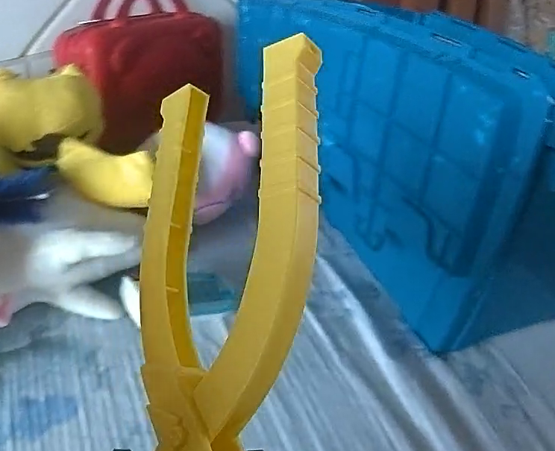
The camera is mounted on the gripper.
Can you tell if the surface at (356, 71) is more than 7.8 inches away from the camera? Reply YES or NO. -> YES.
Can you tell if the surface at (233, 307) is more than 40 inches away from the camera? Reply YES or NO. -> NO.
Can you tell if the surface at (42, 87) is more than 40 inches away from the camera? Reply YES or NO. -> NO.
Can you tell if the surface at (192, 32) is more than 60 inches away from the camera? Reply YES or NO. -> NO.
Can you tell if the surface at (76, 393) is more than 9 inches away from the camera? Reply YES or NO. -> YES.
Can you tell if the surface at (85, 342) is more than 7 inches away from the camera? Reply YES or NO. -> YES.
